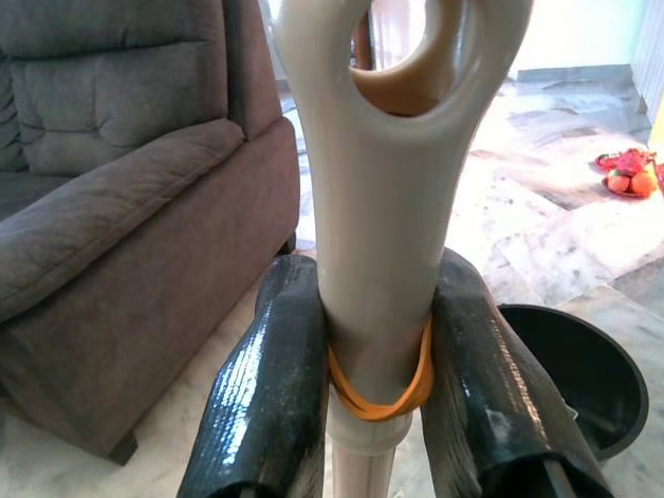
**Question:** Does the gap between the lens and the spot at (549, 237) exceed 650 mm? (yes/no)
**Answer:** Yes.

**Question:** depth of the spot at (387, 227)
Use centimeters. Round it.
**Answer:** Somewhere near 6 cm.

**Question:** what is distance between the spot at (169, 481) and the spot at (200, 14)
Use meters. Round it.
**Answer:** roughly 1.00 m

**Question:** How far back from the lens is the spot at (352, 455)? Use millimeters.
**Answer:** Estimated at 105 mm.

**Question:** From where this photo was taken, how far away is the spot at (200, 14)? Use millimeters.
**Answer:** About 935 mm.

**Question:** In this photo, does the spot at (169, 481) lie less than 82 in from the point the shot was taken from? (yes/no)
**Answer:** Yes.

